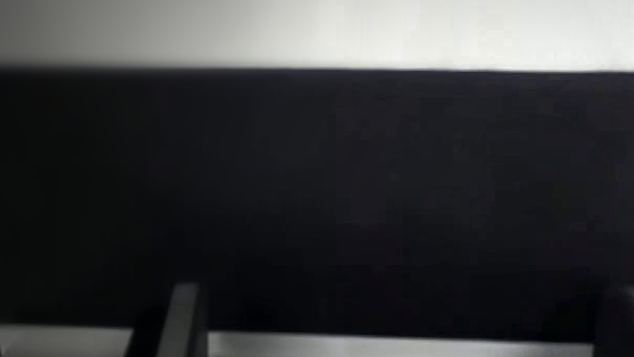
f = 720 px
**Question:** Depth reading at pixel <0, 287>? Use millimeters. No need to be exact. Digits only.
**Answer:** 164

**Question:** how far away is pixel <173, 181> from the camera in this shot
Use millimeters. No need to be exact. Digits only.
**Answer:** 154

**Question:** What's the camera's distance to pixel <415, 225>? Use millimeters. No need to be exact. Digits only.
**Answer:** 157

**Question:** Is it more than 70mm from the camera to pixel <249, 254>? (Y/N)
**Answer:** Y

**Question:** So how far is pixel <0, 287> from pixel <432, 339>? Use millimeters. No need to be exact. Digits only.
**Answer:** 103

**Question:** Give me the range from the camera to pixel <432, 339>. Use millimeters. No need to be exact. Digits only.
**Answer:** 168

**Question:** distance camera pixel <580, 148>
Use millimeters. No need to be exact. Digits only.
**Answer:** 150

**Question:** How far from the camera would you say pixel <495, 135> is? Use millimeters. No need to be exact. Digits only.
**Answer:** 149

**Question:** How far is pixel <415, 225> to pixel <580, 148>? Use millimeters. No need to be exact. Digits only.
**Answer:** 36

